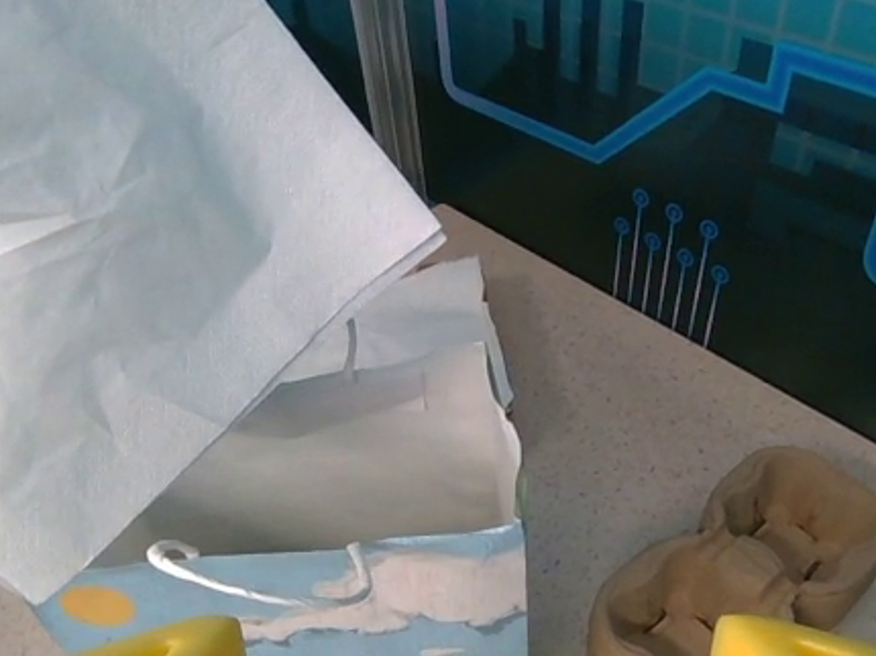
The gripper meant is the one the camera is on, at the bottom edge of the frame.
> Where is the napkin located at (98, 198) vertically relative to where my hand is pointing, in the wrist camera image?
1.2 cm up
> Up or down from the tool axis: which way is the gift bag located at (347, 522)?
Down
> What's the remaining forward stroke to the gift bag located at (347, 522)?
32.6 cm
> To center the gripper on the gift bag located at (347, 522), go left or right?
Left
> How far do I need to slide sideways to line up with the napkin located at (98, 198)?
10.9 cm to the left
